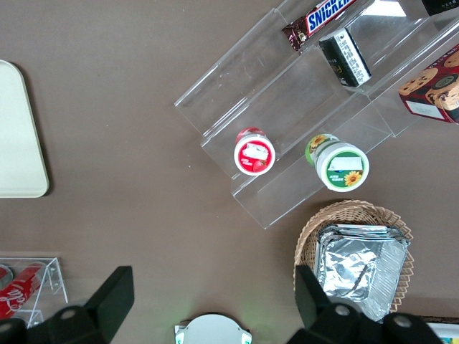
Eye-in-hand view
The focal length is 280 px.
How far must the end effector travel sideways and vertically to aim directly at the red-lidded bottle?
Answer: Right: 3.7cm / up: 4.9cm.
Distance from the end of the fingers to the green gum, please.
Answer: 20.9cm.
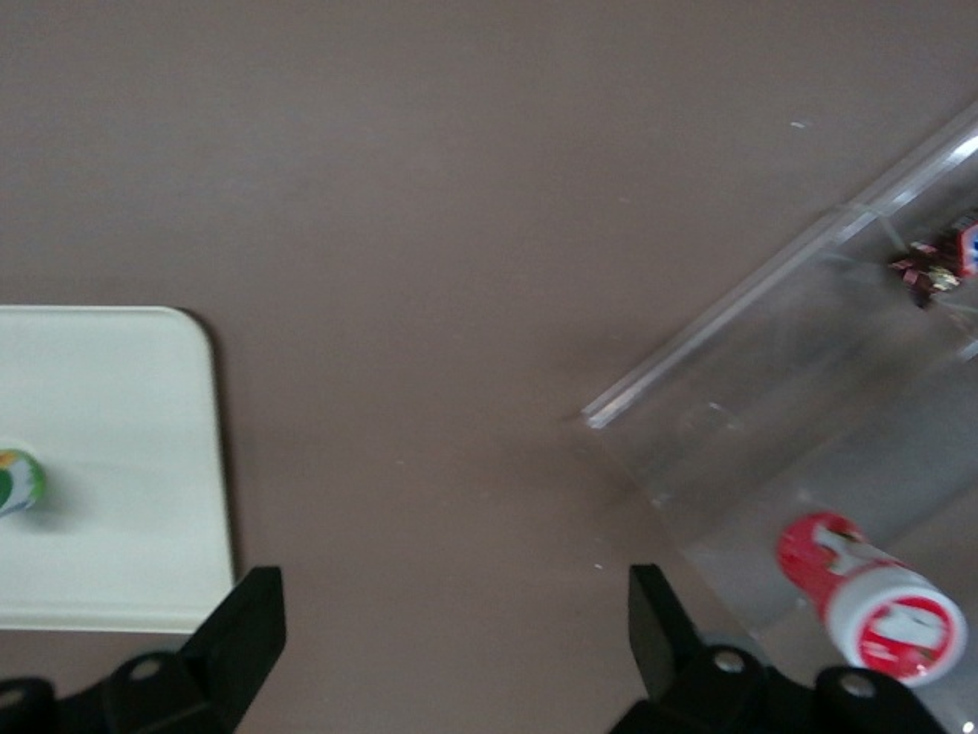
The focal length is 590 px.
How far must the end effector travel sideways and vertically to aim directly at the red gum?
Answer: Right: 18.6cm / down: 7.1cm.
